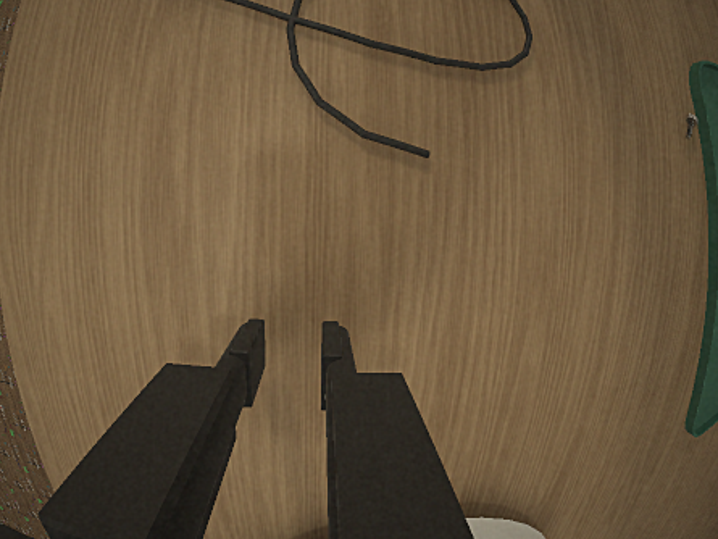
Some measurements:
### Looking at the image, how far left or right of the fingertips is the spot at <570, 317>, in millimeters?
Right 148 mm

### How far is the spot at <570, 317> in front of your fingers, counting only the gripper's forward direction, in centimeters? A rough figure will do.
2 cm

